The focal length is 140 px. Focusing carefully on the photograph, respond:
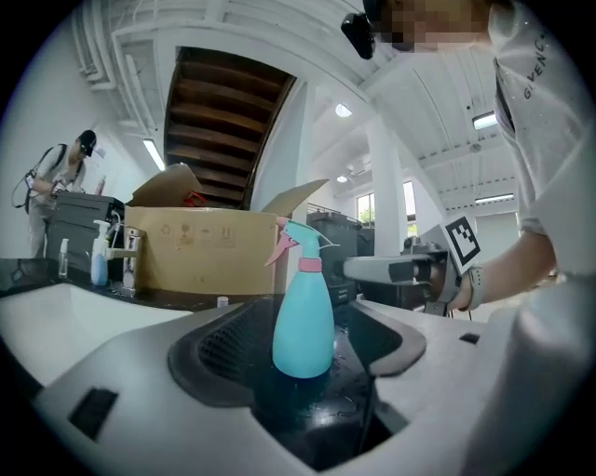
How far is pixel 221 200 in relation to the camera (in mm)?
2132

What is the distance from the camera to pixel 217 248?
38.3 cm

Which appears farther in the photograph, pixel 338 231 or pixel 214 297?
pixel 338 231

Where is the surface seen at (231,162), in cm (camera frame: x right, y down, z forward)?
(-92.1, -99.1, 166.4)

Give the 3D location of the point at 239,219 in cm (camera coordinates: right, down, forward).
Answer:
(-18.2, -4.7, 40.6)

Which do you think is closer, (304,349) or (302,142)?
(304,349)

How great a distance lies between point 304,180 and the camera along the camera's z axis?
0.847 meters

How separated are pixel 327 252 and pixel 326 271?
13.8cm

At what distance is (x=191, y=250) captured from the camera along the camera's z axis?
1.149 ft

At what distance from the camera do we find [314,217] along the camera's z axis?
1.046 m

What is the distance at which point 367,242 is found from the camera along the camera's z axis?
1366mm

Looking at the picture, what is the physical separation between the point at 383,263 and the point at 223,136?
2.056 metres

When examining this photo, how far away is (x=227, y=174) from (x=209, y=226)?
1.880m

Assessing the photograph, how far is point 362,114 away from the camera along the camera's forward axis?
4.201 feet

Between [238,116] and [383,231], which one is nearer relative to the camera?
[383,231]

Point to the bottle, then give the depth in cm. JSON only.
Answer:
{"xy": [302, 317], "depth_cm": 14.5}

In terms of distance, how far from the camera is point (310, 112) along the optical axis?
0.946m

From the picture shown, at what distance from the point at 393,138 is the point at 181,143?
8.622ft
